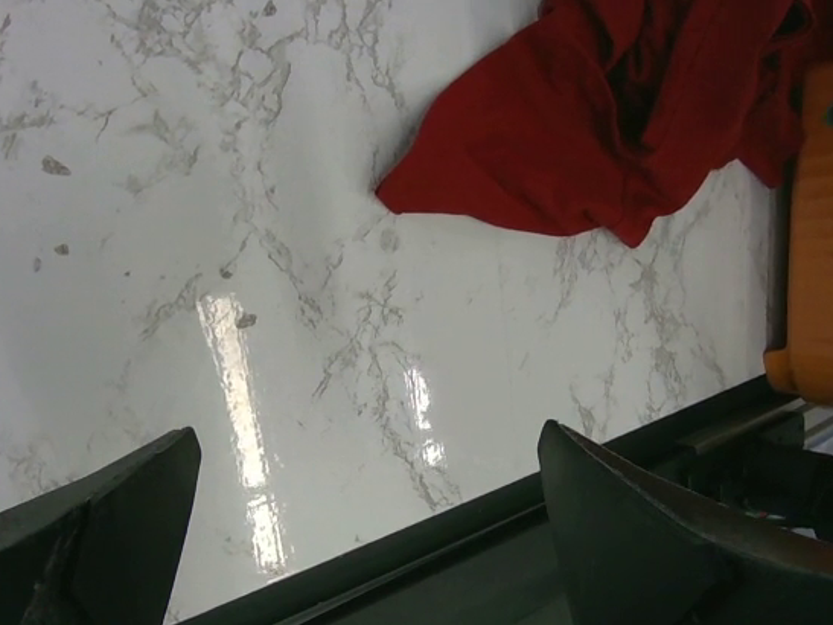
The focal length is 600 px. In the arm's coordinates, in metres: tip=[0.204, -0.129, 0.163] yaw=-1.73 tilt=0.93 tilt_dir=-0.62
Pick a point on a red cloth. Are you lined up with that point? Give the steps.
Red cloth: at (588, 125)
Spot straight below the gripper: (202, 384)
Gap right in the picture ≈ 0.239 m
Gap up in the picture ≈ 0.151 m
Picture right, in the arm's axes = (cos(yaw), sin(yaw)) = (cos(-1.73), sin(-1.73)) = (-0.159, -0.987)
Picture up, in the arm's axes = (-sin(yaw), cos(yaw)) = (0.987, -0.159)
Move = gap right * picture right + gap up * picture up = 0.239 * (-0.159, -0.987) + 0.151 * (0.987, -0.159) = (0.111, -0.260) m
Goal = tip + move = (0.204, -0.129) + (0.111, -0.260) = (0.315, -0.389) m
Distance to move = sqrt(0.111^2 + (-0.260)^2) = 0.283 m
Lined up (within 0.02 m)? 0.283 >= 0.02, so no
